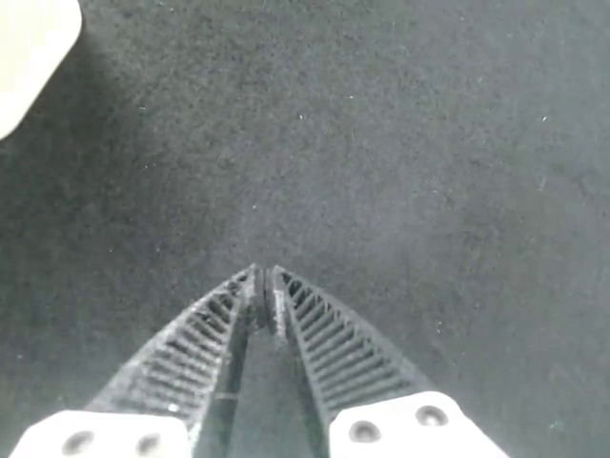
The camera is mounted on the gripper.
How far is it from the basket at pixel x=29, y=48 over to the spot at x=55, y=79? Use meters. Leave out the unit.
=> 0.013
Is the spot at x=505, y=327 nearer the camera than the basket at pixel x=29, y=48, or is it the reverse?
=> basket at pixel x=29, y=48
Relative to the spot at x=169, y=316, how far back does the spot at x=372, y=72 sit? Use meters. Leave out the unit.
=> 0.035
What distance separates the spot at x=483, y=126 from the camera? Use meters. Leave out the unit.
=> 0.200
Estimate the camera's range to the spot at x=55, y=79. Use meters. Leave out the unit.
=> 0.155
What's farther from the viewpoint: the spot at x=250, y=362 or the spot at x=382, y=160?
=> spot at x=382, y=160
From the spot at x=483, y=126, how far is the spot at x=505, y=327? Use meters. Leave out the unit.
=> 0.091
